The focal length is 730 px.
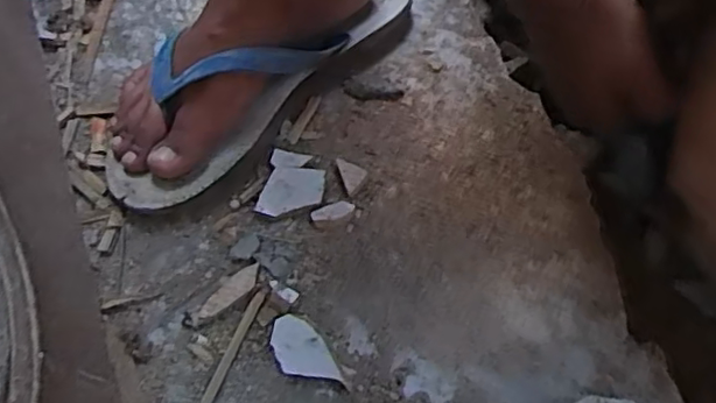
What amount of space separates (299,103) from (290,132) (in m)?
0.024

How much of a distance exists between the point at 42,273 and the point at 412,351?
201 mm

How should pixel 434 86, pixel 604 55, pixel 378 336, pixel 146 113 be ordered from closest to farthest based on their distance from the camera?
pixel 604 55 < pixel 378 336 < pixel 146 113 < pixel 434 86

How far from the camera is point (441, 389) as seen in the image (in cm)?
40.2

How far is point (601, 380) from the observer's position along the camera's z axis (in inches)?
15.79

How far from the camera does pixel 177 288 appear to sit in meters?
0.444

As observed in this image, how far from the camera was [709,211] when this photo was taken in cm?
41.2

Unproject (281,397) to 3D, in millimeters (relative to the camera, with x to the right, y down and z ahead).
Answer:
(-42, 109, 403)

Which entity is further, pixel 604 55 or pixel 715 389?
pixel 715 389

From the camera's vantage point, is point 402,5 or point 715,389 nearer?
point 715,389

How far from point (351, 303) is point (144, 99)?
0.192 m

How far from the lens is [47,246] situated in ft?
1.306

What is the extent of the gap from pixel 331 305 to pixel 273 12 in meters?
0.189

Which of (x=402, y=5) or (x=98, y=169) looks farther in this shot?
(x=402, y=5)

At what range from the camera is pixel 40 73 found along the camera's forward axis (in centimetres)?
54.1

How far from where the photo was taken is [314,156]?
19.21 inches

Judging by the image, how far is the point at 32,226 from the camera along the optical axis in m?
0.389

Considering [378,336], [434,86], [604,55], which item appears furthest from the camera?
[434,86]

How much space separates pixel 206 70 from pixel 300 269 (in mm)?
136

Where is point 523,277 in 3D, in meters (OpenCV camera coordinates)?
(0.100, 0.046, 0.436)

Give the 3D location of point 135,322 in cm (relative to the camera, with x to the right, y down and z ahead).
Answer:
(-13.0, 7.1, 43.2)

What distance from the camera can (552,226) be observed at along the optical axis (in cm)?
45.4

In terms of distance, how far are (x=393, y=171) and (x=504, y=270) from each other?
0.327ft
